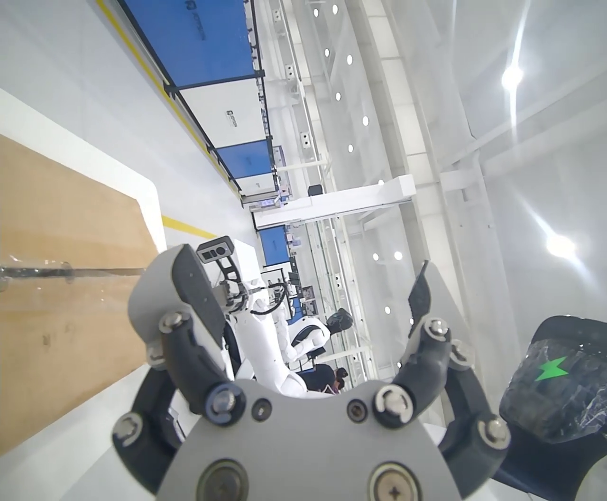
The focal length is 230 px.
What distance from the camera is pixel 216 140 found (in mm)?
3696

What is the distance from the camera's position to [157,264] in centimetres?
8.8

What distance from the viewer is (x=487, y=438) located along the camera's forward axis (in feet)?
0.200

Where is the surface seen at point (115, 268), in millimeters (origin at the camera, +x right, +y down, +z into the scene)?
(-225, 21, 253)

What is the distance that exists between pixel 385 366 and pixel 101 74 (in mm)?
8451

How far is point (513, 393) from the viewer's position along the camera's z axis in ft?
1.101

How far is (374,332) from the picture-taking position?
23.727ft

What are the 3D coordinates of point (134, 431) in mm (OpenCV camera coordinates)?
(-52, 54, 62)

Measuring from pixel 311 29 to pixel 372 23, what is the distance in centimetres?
211.0

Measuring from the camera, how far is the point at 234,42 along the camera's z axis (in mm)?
2196

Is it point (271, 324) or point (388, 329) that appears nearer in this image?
point (271, 324)

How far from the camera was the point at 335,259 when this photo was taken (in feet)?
24.450

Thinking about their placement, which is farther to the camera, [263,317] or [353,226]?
[353,226]

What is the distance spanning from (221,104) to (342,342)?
677.7 cm

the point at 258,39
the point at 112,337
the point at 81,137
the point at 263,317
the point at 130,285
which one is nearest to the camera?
the point at 112,337

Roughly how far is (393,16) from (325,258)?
6617 millimetres

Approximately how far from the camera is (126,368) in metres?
0.248

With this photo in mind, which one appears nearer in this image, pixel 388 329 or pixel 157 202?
pixel 157 202

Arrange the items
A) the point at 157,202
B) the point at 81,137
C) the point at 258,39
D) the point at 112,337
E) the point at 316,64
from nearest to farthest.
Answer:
1. the point at 112,337
2. the point at 157,202
3. the point at 81,137
4. the point at 258,39
5. the point at 316,64

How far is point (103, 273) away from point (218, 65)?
3107 mm

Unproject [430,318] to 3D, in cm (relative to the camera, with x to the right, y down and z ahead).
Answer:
(4.6, 2.6, 8.5)

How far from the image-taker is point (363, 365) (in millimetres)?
7098

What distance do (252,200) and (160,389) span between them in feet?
21.497
